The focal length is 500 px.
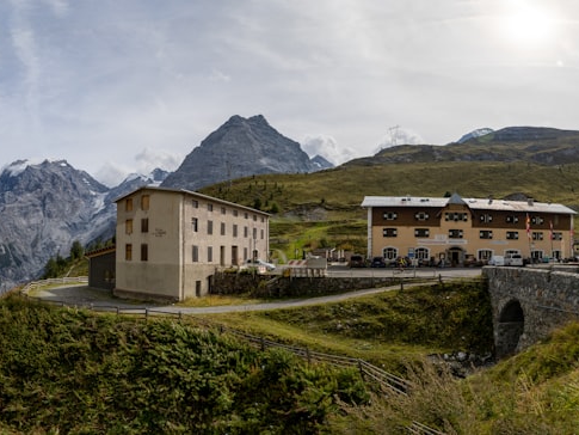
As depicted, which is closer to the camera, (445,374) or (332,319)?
(445,374)

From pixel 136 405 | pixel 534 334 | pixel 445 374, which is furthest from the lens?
pixel 534 334

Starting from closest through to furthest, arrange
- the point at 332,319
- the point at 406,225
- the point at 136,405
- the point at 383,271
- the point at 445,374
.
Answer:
the point at 445,374 < the point at 136,405 < the point at 332,319 < the point at 383,271 < the point at 406,225

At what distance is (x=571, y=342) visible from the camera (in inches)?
772

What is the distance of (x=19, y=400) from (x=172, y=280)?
16.6 meters

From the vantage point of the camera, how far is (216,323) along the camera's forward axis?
29.0m

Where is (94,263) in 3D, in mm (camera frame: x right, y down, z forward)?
(-20254, 4827, 49182)

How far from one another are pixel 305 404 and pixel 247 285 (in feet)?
70.4

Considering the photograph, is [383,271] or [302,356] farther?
[383,271]

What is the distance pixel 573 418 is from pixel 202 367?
54.5 feet

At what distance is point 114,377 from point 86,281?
35.4 meters

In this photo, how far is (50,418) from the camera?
2259cm

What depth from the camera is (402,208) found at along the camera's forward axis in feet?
203

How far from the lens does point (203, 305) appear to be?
37.8m

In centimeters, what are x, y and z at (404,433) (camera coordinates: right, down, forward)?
(286, 565, 1385)

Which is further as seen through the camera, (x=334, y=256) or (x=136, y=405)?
(x=334, y=256)

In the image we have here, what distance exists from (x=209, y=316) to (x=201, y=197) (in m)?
13.4

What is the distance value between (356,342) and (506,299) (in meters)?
9.05

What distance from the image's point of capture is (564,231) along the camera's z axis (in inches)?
2741

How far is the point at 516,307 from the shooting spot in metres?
32.9

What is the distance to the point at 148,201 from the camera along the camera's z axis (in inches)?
1620

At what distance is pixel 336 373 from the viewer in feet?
78.7

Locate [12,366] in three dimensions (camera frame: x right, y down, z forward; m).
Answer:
(-15.55, 8.42, 25.80)
